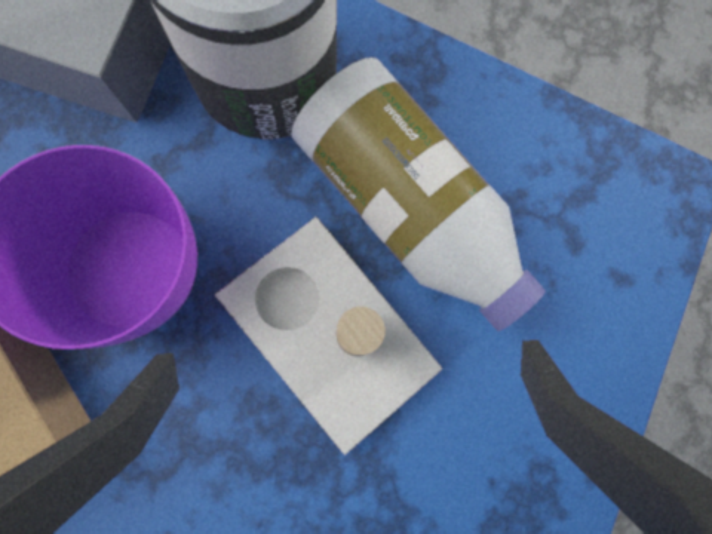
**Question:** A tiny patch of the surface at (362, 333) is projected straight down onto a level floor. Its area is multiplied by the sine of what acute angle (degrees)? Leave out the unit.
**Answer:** 90

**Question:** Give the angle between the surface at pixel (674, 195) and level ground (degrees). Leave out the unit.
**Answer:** 0

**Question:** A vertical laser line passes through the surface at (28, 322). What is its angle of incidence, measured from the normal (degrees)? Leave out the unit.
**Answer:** 84

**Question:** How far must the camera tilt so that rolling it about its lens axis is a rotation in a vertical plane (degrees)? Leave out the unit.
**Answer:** 80

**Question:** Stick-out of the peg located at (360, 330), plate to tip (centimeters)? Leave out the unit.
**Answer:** 3.6

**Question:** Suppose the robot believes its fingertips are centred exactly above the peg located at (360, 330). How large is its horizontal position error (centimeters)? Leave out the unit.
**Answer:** 1.6

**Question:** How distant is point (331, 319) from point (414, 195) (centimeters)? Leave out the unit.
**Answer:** 7.4

